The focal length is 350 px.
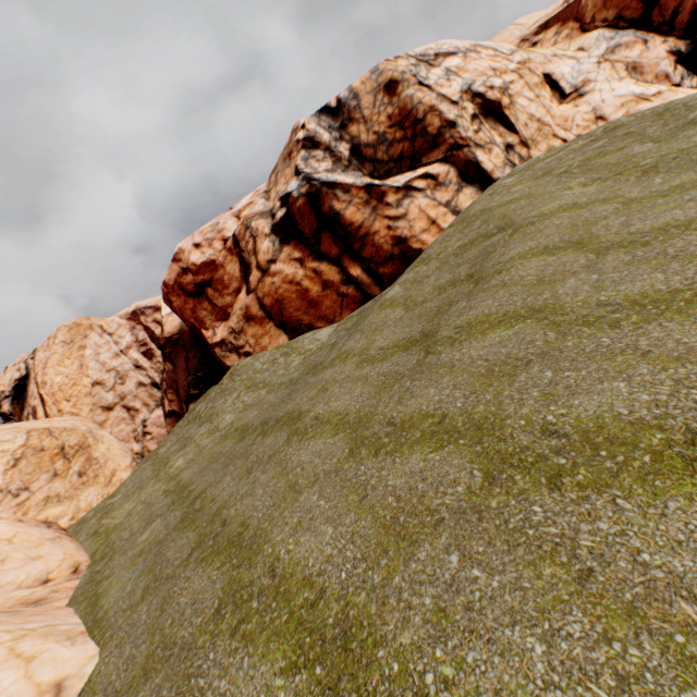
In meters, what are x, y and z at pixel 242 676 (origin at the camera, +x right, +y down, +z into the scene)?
(-1.15, 3.54, 3.76)

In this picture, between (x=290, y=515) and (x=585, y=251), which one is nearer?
(x=290, y=515)

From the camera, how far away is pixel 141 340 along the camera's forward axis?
172 ft

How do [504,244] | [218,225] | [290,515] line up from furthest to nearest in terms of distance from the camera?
1. [218,225]
2. [504,244]
3. [290,515]

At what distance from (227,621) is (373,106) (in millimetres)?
26675

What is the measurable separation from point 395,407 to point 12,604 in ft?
41.6

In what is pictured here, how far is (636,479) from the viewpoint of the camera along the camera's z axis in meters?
3.20

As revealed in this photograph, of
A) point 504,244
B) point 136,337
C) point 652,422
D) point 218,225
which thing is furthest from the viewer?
point 136,337

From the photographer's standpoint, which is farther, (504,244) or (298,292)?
(298,292)

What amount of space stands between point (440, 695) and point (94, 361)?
2613 inches

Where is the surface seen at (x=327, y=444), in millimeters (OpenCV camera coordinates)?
(-460, 2088, 7551)

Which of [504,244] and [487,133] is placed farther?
[487,133]

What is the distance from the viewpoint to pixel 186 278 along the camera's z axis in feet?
91.0

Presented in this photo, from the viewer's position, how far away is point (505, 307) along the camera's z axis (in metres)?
7.74

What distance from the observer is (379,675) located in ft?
9.81

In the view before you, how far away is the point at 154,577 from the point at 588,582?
28.7 ft

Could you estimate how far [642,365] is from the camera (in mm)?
4277

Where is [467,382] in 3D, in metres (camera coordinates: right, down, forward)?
(2.12, 0.61, 6.20)

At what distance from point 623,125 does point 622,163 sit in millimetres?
5399

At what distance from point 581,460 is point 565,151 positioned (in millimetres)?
19584

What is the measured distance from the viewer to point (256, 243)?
24312 millimetres

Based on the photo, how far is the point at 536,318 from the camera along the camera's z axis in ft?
21.9

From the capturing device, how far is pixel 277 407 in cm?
1326
